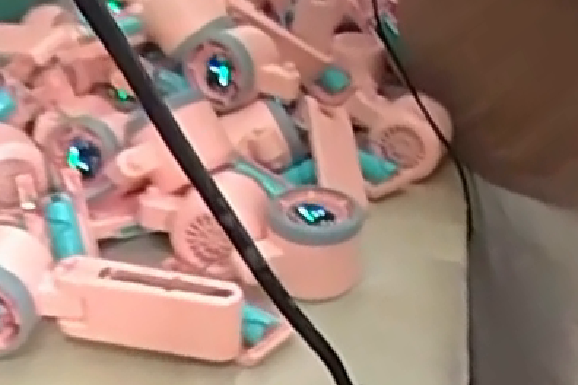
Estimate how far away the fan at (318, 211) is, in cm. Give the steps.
Edges: (325, 108), (308, 302)
Real size ≈ 13.4 cm
Size in pixels = √((325 − 308)² + (302 − 108)²) = 195 px
Focal length ≈ 880 px
Depth = focal length × real size / size in pixels = 880 × 13.4 / 195 = 60.5 cm
